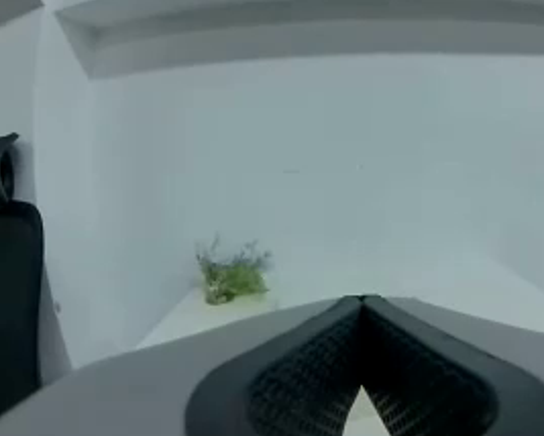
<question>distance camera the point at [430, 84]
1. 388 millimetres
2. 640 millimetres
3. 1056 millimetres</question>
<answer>2</answer>
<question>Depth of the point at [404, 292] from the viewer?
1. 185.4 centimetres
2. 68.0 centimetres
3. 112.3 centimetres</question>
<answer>2</answer>
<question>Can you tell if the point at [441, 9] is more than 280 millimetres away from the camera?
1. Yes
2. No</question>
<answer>1</answer>
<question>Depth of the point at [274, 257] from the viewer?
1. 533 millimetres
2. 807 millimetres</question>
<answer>2</answer>
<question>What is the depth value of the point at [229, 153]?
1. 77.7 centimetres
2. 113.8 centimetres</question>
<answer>1</answer>
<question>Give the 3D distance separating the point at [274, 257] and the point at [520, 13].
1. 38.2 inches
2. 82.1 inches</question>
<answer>1</answer>
